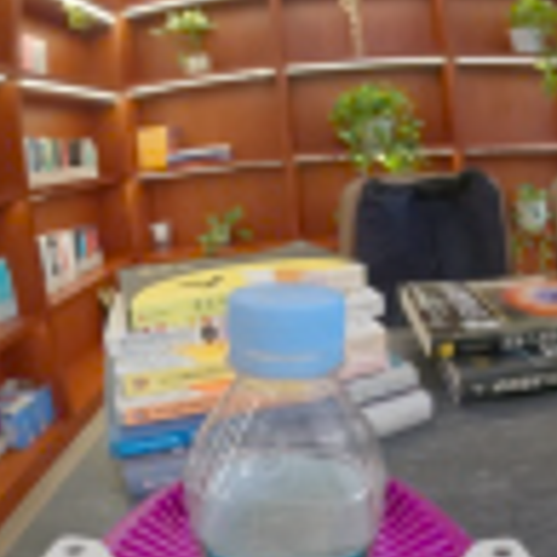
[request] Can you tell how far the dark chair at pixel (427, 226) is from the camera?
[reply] 3.3ft.
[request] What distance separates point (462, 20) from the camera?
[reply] 7.1ft.
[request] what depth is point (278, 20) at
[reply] 7.0ft.
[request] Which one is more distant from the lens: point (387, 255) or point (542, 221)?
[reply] Point (542, 221).
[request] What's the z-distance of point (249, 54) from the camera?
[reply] 7.8ft.
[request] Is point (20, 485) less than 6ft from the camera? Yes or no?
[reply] Yes.
